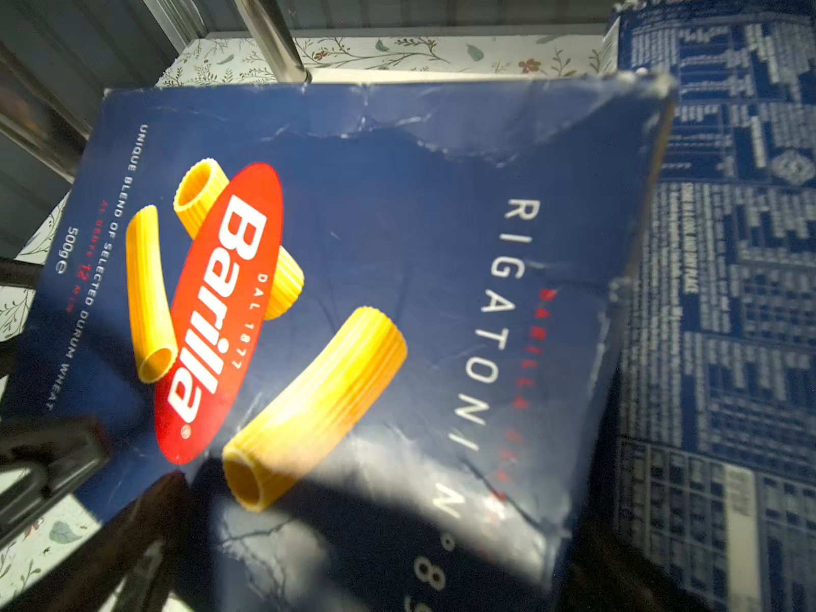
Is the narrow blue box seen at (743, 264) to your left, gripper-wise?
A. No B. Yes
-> A
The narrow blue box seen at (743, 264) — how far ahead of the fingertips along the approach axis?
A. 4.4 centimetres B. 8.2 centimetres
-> A
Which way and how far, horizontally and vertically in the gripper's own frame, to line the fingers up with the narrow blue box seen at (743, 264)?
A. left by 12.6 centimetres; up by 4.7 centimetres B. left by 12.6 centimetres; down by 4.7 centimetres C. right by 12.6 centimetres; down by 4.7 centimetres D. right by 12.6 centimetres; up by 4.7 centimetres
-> D
